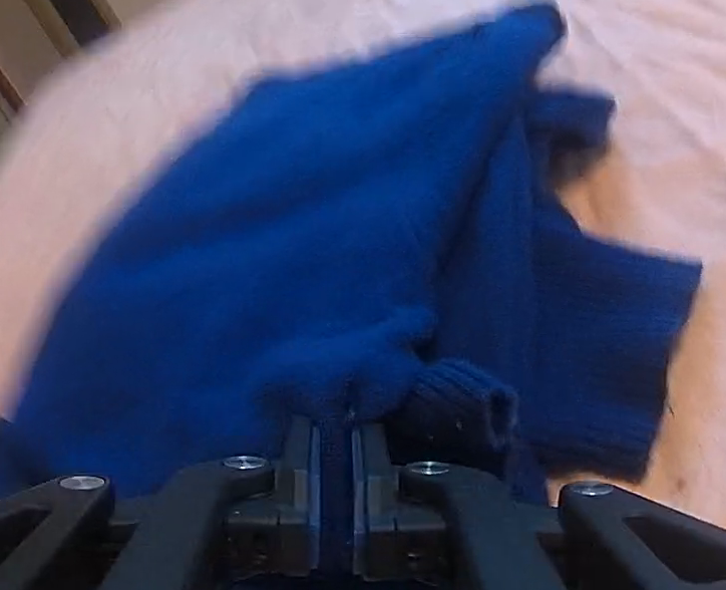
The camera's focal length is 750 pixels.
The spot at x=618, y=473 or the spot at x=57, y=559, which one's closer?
the spot at x=57, y=559
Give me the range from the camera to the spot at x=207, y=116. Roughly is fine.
46 centimetres
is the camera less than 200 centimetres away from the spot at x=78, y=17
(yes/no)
yes
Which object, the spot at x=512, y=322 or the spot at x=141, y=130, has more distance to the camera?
the spot at x=141, y=130
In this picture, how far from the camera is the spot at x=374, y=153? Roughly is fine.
24 centimetres
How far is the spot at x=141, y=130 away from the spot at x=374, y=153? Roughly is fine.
31 centimetres
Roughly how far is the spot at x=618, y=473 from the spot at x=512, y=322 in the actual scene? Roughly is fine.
5 centimetres
